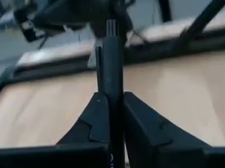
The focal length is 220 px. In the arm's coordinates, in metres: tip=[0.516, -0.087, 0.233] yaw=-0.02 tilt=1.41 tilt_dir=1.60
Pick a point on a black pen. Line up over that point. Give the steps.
Black pen: pixel (110, 66)
Going straight down, the gripper lands at: (115, 100)
Gap right in the picture ≈ 0.003 m
Gap up in the picture ≈ 0.002 m
Picture right, in the arm's axes = (cos(yaw), sin(yaw)) = (cos(-0.02), sin(-0.02)) = (1.000, -0.020)
Picture up, in the arm's axes = (-sin(yaw), cos(yaw)) = (0.020, 1.000)
Move = gap right × picture right + gap up × picture up = 0.003 × (1.000, -0.020) + 0.002 × (0.020, 1.000) = (0.003, 0.002) m
Goal = tip + move = (0.516, -0.087) + (0.003, 0.002) = (0.519, -0.085) m
Length of the move = √(0.003² + 0.002²) = 0.004 m
Lined up already (within 0.02 m)? 0.004 < 0.02, so yes
